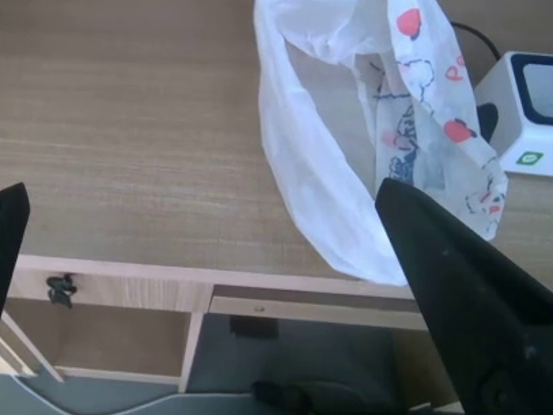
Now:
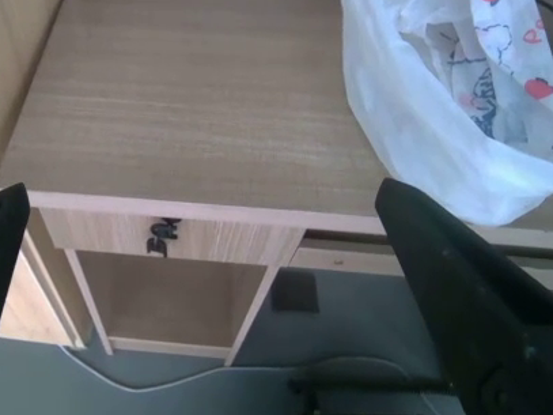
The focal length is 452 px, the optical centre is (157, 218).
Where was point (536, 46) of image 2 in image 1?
[457, 84]
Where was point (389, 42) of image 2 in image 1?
[286, 89]
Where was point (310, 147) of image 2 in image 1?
[217, 193]
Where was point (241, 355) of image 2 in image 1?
[193, 382]
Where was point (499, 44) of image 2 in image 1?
[421, 80]
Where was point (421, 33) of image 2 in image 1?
[350, 63]
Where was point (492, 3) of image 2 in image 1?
[412, 37]
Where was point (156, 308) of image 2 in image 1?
[106, 335]
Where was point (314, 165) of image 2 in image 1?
[219, 214]
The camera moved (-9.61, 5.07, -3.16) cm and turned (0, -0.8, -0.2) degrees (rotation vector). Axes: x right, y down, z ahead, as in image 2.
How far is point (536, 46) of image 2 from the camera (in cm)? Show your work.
Match in image 1: (457, 84)
Lens distortion: small
Without the rotation = (457, 84) rotated by (0, 0.8, 0.2) degrees = (467, 84)
Parallax in x = 467 - 536 = -69 px
Pixels from centre = 467 - 157 = 310 px
Depth = (focal length * move right - pixels from centre * move ahead) / parallax = (452 * (-9.61) - 310 * (-3.16)) / (-69) = (-4343.72 - (-979.6)) / (-69) = -3364.12 / (-69) = 48.8 cm
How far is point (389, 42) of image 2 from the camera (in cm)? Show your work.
Match in image 1: (286, 89)
Lens distortion: small
Without the rotation = (286, 89) rotated by (0, 0.8, 0.2) degrees = (293, 89)
Parallax in x = 293 - 389 = -96 px
Pixels from centre = 293 - 157 = 136 px
Depth = (focal length * move right - pixels from centre * move ahead) / parallax = (452 * (-9.61) - 136 * (-3.16)) / (-96) = (-4343.72 - (-429.76)) / (-96) = -3913.96 / (-96) = 40.8 cm
